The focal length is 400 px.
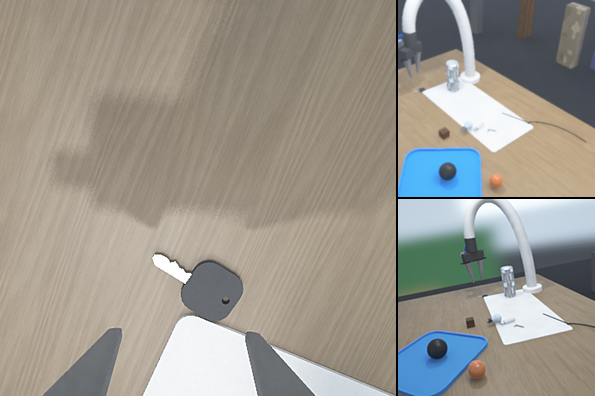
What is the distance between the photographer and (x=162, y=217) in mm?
196

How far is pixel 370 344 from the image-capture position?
21.3cm

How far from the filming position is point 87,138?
18.7 cm

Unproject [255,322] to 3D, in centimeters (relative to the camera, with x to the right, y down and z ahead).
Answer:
(2.9, 6.4, 20.8)

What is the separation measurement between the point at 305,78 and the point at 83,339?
0.554ft

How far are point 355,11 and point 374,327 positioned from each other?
0.153 meters

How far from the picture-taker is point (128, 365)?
21.0 cm

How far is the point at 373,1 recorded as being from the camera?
0.592 feet

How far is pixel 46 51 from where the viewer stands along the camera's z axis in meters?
0.178

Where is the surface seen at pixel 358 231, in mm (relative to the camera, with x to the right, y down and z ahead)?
(78, 16, 201)

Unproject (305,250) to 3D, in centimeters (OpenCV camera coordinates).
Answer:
(5.3, 2.6, 20.2)

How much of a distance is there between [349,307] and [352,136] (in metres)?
0.086

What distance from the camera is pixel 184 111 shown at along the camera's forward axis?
0.611 feet

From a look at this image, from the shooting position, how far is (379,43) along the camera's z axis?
0.603 feet

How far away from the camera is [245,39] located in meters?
0.181
